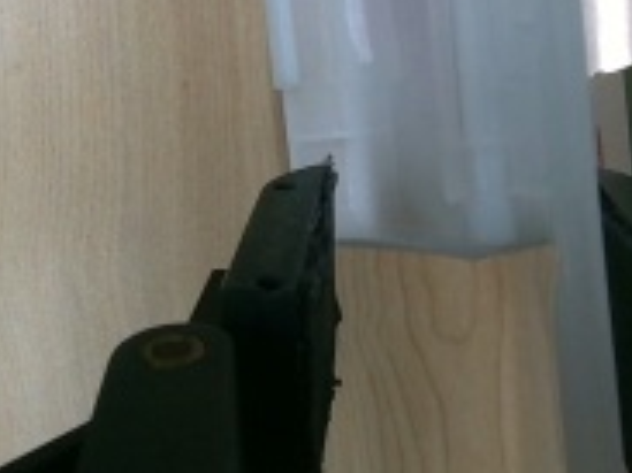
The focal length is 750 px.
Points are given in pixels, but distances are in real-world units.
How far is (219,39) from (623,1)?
0.09m

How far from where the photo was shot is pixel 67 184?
0.18 m

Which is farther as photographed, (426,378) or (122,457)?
(426,378)

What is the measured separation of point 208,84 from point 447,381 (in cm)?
8.5

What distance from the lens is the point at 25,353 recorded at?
184 millimetres

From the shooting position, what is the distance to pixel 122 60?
6.75 inches

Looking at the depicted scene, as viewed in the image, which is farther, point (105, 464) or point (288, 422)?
point (288, 422)

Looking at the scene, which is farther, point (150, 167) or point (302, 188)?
point (150, 167)

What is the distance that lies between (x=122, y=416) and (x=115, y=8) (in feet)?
0.42

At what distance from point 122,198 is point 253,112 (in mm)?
36

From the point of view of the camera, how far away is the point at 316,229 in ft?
0.30

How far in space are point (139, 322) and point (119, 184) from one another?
0.105ft

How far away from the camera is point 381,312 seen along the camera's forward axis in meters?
0.17

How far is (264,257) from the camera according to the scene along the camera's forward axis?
0.268ft

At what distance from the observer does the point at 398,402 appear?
0.17 meters

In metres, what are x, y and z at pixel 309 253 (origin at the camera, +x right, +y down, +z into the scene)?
(-0.001, 0.002, 0.084)

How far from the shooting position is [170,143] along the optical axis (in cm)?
17.2

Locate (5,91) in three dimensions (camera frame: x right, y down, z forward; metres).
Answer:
(-0.071, -0.034, 0.177)

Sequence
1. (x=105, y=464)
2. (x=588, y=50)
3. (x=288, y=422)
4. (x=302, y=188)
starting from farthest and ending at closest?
(x=588, y=50) > (x=302, y=188) > (x=288, y=422) > (x=105, y=464)

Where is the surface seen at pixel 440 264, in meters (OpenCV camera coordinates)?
(0.028, 0.006, 0.165)

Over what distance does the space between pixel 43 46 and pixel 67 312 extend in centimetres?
6.1

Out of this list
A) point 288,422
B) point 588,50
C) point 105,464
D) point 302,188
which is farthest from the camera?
point 588,50

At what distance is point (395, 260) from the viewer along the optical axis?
0.17 metres
